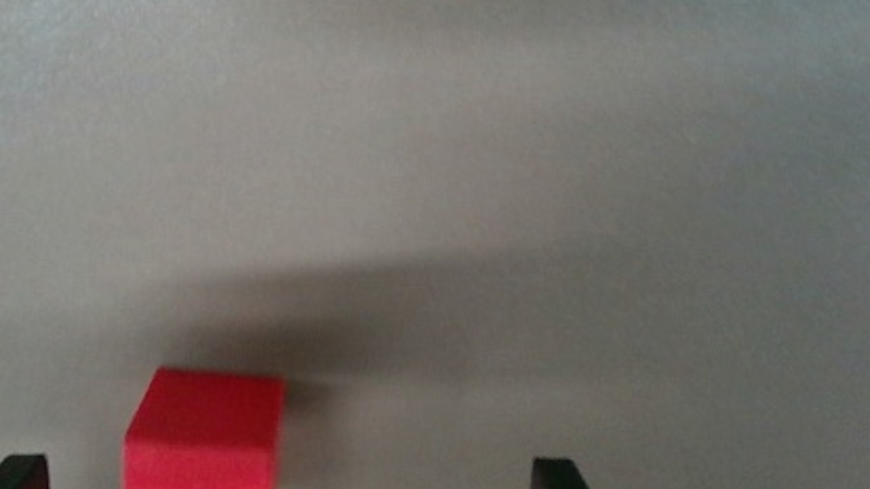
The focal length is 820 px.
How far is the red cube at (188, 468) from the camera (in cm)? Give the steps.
Actual size ~ 3.4 cm
Edge pixels: (123, 462), (278, 477)
Size in pixels = sqrt((278 - 123)**2 + (477 - 462)**2) = 156 px
Depth = focal length * actual size / size in pixels = 820 * 3.4 / 156 = 17.9 cm
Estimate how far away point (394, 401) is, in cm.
20.5
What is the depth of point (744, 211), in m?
0.19
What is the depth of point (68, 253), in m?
0.20
